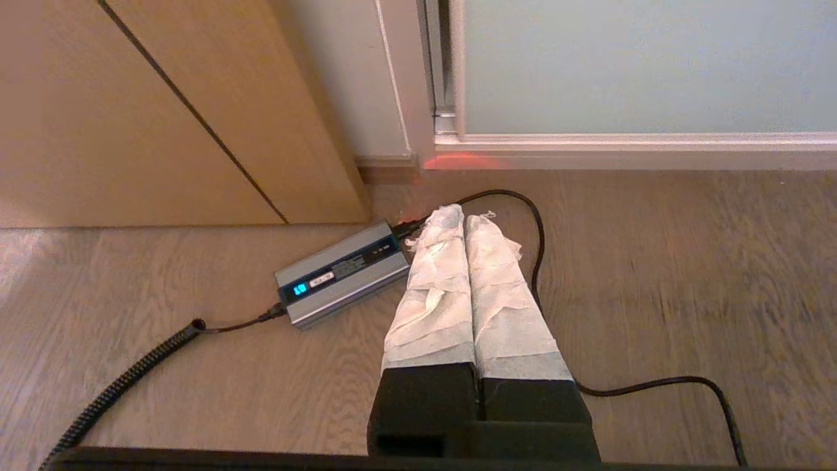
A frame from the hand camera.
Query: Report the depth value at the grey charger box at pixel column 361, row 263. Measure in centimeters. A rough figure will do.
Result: I'd estimate 75 cm.
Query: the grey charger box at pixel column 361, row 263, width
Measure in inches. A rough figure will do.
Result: Around 4 in, I'd say.
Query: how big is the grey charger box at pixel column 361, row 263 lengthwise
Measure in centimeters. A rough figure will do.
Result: Roughly 23 cm.
